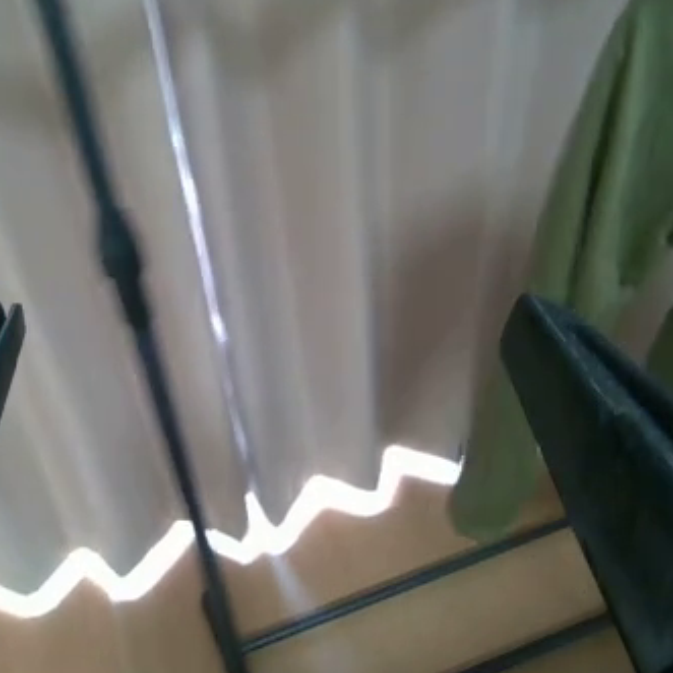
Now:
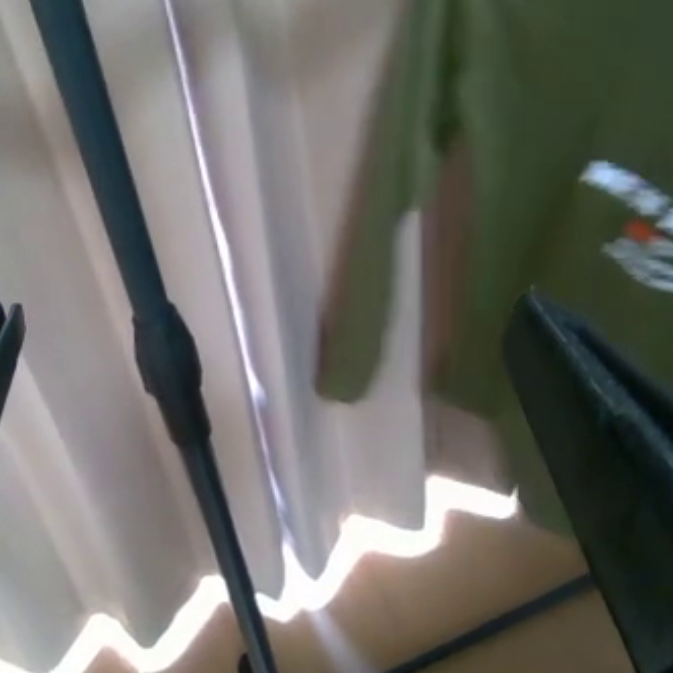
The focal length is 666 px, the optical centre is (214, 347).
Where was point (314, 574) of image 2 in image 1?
[275, 521]
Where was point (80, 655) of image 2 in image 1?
[61, 582]
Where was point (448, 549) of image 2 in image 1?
[399, 509]
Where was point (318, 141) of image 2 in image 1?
[273, 121]
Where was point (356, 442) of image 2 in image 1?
[312, 396]
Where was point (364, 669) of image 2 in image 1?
[316, 608]
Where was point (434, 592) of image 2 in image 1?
[384, 547]
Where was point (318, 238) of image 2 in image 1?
[274, 206]
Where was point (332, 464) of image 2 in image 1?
[291, 416]
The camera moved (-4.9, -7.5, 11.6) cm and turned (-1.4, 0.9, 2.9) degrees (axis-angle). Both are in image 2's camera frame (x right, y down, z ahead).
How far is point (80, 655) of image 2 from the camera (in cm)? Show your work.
In image 1: (61, 582)
Lens distortion: small
Corrected for the turn = (61, 582) rotated by (1.4, -0.9, -2.9) degrees = (63, 572)
Shift in y = 572 − 655 = -83 px
Pixels from centre = 572 − 347 = 225 px
Depth = (focal length × move down − pixels from centre × move ahead) ÷ shift = (666 × (-7.5) − 225 × 11.6) ÷ (-83) = (-4995 − 2610) ÷ (-83) = -7605 ÷ (-83) = 91.6 cm
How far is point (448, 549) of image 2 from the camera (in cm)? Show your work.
In image 1: (399, 509)
Lens distortion: small
Corrected for the turn = (399, 509) rotated by (1.4, -0.9, -2.9) degrees = (394, 482)
Shift in y = 482 − 549 = -67 px
Pixels from centre = 482 − 347 = 135 px
Depth = (focal length × move down − pixels from centre × move ahead) ÷ shift = (666 × (-7.5) − 135 × 11.6) ÷ (-67) = (-4995 − 1566) ÷ (-67) = -6561 ÷ (-67) = 97.9 cm
